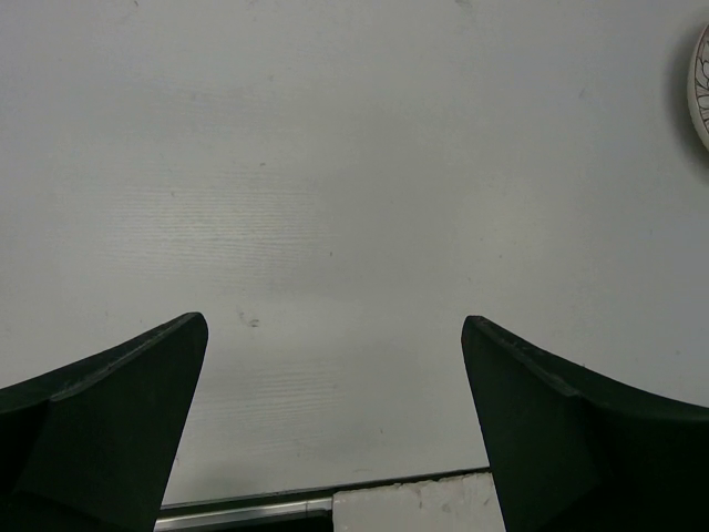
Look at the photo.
Q: Guess how far the surface at (561, 121) is from the lens.
A: ~0.424 m
Q: What's the camera depth reading for the surface at (435, 139)?
A: ~0.391 m
Q: Distance between the surface at (424, 70) and the surface at (435, 139) please
A: ~0.063 m
